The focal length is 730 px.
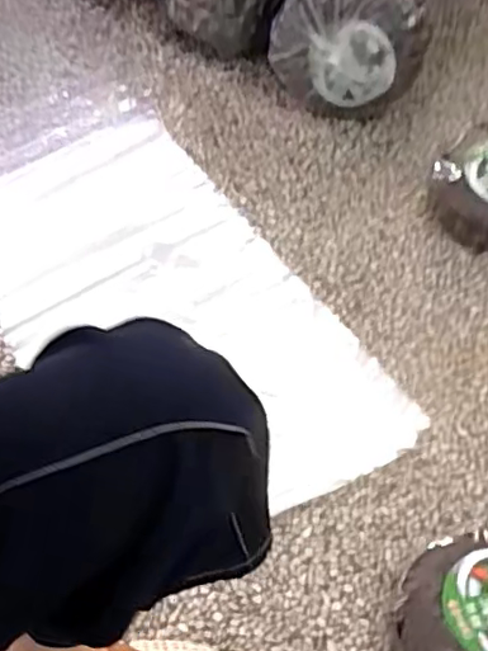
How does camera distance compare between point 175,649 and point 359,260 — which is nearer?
point 175,649

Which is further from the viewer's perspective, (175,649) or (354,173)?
(354,173)

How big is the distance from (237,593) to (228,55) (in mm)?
891

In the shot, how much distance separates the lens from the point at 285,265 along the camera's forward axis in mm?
1044

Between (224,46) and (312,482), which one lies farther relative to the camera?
(224,46)

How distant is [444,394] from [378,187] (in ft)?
1.193

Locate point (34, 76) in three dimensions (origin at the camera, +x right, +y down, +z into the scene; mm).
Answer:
(-352, -403, 1284)

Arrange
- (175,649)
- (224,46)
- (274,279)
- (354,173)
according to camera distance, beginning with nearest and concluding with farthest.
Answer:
(175,649), (274,279), (354,173), (224,46)

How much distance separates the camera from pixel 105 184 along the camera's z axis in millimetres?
1131

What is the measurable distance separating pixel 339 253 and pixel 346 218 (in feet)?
0.203

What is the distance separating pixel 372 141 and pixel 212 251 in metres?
0.343

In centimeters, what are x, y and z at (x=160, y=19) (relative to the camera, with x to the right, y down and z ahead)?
(-14.8, -50.3, 134.8)

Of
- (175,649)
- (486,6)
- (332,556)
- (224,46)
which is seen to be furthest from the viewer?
(486,6)

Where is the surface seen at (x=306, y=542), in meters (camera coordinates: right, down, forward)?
(0.070, 0.242, 0.796)

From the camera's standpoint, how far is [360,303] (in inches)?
39.89

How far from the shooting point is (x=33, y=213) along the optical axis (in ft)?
3.581

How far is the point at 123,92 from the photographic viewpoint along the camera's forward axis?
1.263 metres

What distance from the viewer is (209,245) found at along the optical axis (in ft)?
3.443

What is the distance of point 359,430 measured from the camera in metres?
0.885

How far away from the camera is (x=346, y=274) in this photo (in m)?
1.041

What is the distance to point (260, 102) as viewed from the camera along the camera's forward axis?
1.255 m

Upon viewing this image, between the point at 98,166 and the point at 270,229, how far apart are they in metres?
0.284

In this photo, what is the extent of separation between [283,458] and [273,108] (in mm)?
624
